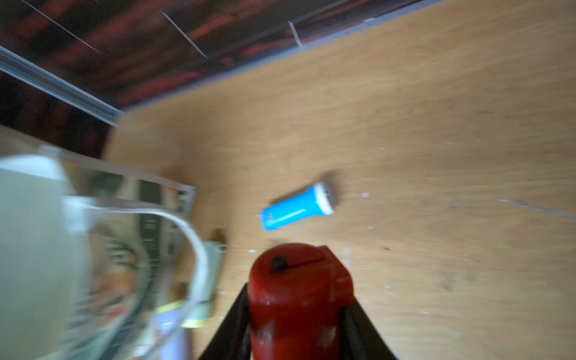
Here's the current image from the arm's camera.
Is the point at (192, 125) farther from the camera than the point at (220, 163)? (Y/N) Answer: Y
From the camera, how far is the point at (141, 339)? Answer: around 30.9 cm
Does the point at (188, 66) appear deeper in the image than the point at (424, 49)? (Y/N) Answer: Y
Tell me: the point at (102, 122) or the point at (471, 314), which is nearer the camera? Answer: the point at (471, 314)
